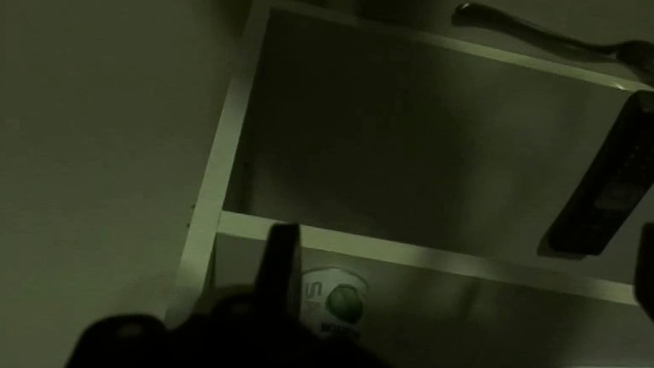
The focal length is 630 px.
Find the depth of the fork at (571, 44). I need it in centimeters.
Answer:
44.3
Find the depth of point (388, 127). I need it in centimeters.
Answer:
51.2
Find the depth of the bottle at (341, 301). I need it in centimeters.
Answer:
36.0
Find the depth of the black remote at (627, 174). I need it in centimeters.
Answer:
49.9
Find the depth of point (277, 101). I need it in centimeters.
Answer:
49.6
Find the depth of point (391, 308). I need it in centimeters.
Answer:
36.3
